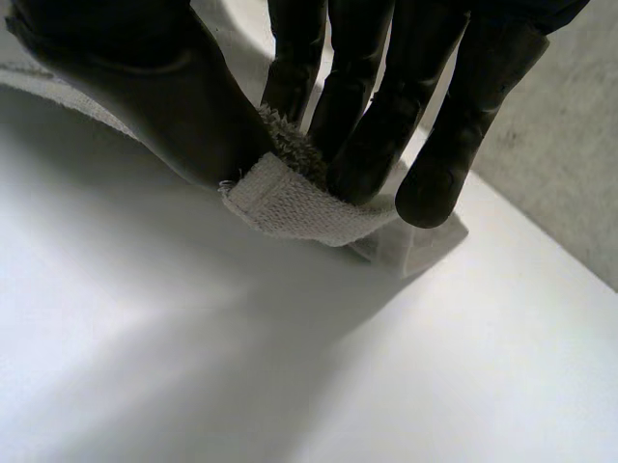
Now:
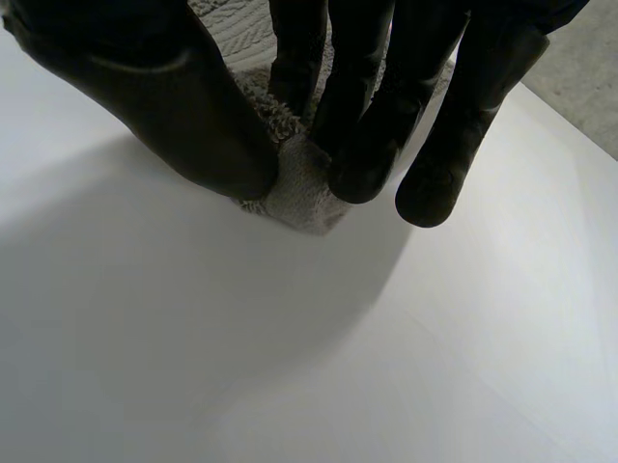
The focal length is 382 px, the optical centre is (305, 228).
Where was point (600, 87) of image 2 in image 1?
out of view
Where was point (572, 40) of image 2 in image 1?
out of view
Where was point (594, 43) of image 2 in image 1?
out of view
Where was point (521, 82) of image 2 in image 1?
[608, 285]
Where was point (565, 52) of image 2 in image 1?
out of view
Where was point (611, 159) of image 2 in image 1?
out of view
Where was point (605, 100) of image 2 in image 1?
out of view
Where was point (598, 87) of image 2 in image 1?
out of view
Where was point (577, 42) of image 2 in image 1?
out of view
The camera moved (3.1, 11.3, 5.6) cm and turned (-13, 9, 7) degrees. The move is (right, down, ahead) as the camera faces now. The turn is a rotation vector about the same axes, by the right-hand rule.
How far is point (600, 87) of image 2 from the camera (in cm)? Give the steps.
Same point in image 1: out of view, so can't triangulate
Depth ≈ 50.0 cm
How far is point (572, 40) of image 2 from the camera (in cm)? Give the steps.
Same point in image 1: out of view, so can't triangulate
Depth ≈ 49.1 cm
